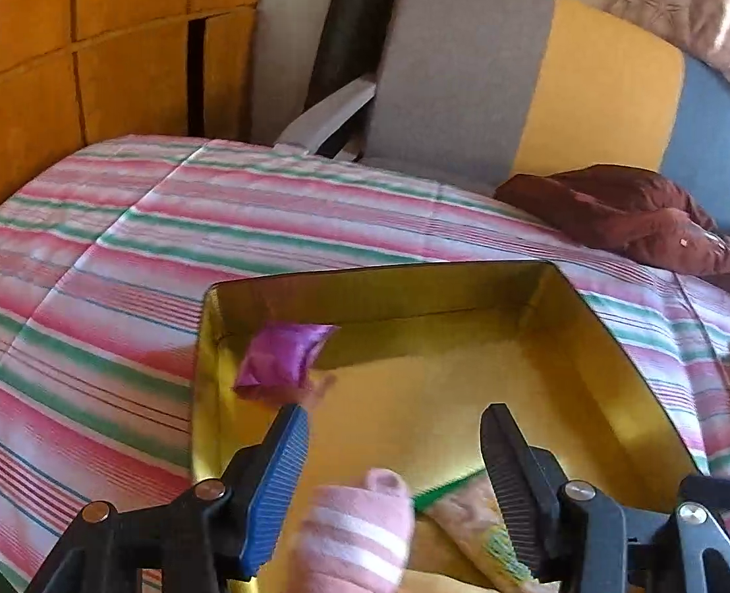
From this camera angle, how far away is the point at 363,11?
2.819 ft

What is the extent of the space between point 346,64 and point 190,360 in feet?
3.086

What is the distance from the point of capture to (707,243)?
41.3 centimetres

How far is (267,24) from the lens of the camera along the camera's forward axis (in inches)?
43.09

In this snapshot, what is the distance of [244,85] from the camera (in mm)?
1160

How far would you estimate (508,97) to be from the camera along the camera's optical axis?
833mm

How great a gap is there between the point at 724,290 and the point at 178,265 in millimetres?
717

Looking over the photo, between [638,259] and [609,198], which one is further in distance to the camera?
[609,198]

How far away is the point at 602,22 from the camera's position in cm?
68.7

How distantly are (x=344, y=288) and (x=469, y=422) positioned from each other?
0.413 feet

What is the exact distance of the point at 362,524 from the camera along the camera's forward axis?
15.8 cm

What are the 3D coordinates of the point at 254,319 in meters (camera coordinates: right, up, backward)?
(-0.078, -0.016, -0.279)

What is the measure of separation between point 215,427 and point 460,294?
0.204 meters

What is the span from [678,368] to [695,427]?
7.0 cm

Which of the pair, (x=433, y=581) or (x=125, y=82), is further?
(x=125, y=82)

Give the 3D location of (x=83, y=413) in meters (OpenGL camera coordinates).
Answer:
(-0.192, -0.077, -0.218)

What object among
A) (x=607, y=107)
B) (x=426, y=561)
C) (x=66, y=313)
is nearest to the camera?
(x=426, y=561)

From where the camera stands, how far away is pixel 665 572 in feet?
0.159

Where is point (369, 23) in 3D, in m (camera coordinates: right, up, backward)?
(0.000, 0.703, -0.876)

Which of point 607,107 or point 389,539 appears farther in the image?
point 607,107

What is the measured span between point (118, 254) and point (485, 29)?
0.895 metres

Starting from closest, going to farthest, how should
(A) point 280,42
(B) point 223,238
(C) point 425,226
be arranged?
(B) point 223,238, (C) point 425,226, (A) point 280,42

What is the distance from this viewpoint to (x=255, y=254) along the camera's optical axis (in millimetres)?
357
